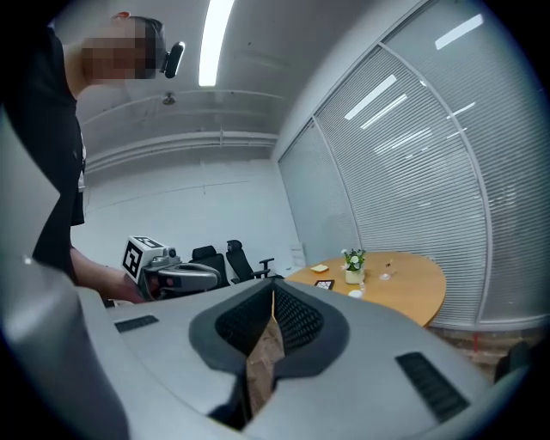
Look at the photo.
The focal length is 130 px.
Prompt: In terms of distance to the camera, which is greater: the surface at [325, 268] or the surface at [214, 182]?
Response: the surface at [214, 182]

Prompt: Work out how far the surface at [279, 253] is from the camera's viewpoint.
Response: 2.24 m

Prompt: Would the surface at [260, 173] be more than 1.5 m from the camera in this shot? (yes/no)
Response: yes

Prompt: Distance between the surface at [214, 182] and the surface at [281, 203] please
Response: 1.27 m

